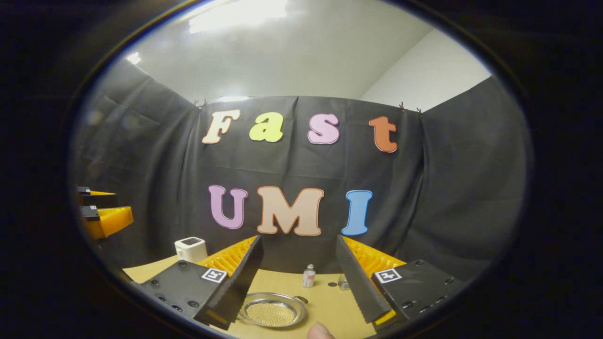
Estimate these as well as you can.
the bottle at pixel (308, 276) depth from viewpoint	23 inches
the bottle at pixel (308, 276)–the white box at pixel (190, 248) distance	27 inches
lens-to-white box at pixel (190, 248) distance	23 inches
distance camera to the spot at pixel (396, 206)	30 inches
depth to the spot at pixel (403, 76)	43 inches
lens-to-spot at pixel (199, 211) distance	30 inches
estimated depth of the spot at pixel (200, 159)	31 inches
